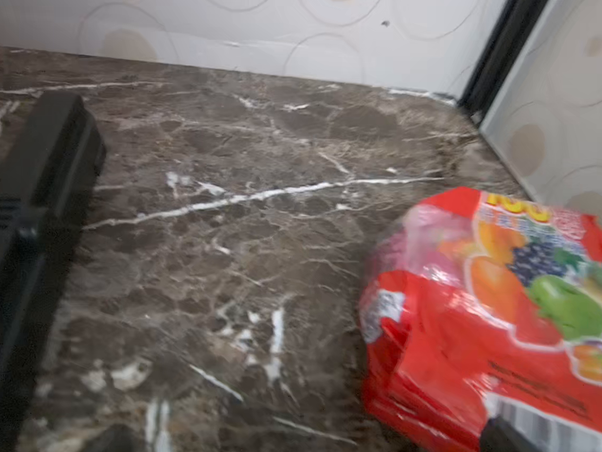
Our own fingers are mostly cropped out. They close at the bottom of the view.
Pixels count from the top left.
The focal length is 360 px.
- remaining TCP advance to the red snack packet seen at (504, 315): 0.071m
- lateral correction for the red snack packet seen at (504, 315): right
